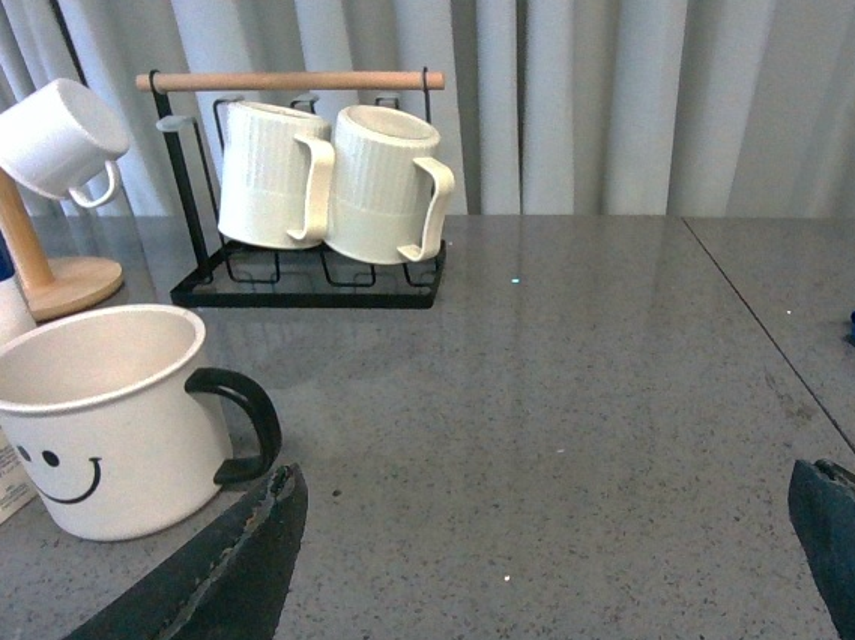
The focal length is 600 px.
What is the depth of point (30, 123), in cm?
44.9
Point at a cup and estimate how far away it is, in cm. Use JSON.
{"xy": [105, 416], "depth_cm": 24.8}
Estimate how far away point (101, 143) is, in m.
0.467
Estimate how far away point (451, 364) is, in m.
0.427
